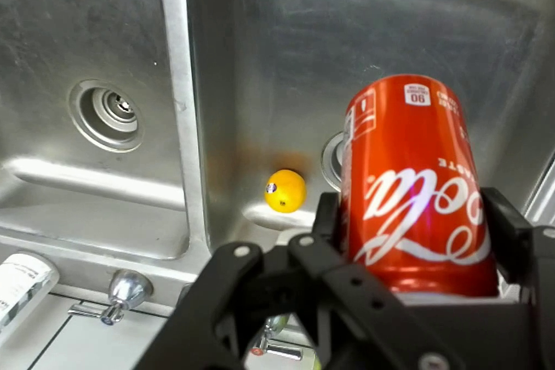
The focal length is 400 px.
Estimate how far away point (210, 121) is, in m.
0.439
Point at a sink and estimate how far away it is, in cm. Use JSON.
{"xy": [182, 118], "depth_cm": 41.5}
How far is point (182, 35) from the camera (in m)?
0.365
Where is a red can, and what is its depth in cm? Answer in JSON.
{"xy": [415, 183], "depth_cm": 13.7}
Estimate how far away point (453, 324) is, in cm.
8.8
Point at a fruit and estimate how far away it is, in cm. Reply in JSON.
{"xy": [287, 191], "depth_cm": 55.0}
